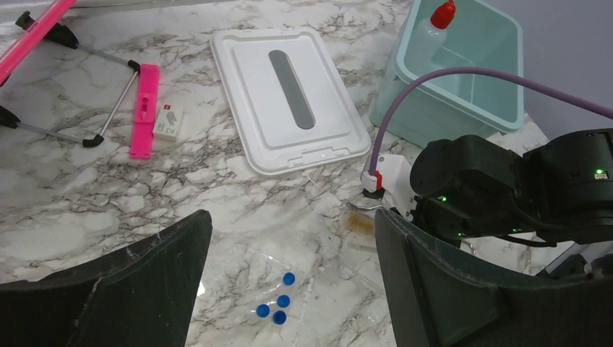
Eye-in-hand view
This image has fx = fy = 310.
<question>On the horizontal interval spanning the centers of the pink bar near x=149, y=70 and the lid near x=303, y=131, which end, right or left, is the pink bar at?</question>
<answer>Left.</answer>
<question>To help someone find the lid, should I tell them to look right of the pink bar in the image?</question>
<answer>Yes.</answer>
